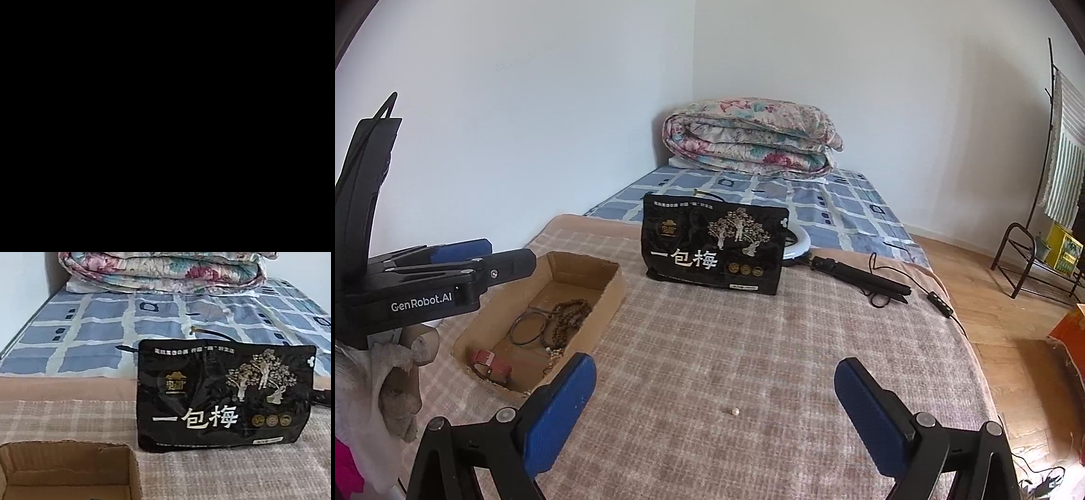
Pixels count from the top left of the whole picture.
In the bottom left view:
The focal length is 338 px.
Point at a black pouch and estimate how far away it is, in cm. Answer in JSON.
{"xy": [224, 402], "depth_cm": 43.2}
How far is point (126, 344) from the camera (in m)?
0.72
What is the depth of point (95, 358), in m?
0.66
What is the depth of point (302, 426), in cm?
46.9
